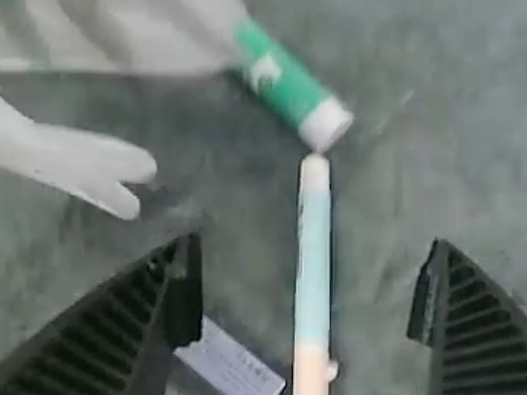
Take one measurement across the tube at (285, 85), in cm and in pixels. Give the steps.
True size ≈ 2.2 cm
Edges: (266, 105), (304, 66)
Size in the image = √((304 - 266)² + (105 - 66)²) = 54 px
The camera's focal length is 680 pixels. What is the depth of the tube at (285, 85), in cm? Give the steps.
Depth = focal length · true size / size in the image = 680 · 2.2 / 54 = 27.7 cm
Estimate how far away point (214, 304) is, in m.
0.251
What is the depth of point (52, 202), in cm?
26.4
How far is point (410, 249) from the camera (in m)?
0.261
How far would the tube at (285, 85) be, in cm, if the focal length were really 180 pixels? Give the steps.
Depth = focal length · true size / size in the image = 180 · 2.2 / 54 = 7.3 cm
